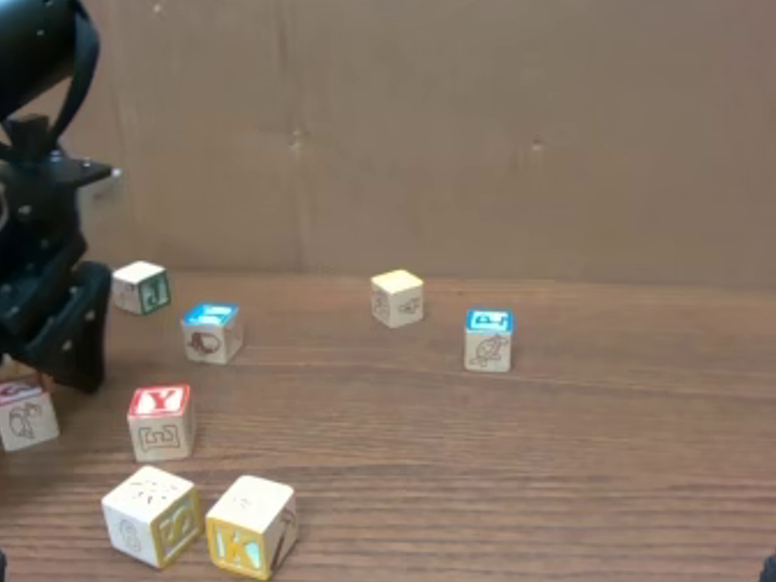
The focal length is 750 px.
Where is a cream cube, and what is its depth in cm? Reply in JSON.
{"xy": [153, 504], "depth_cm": 33.5}
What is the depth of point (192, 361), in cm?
51.5
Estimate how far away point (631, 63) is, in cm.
54.6
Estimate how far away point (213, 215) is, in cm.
64.6
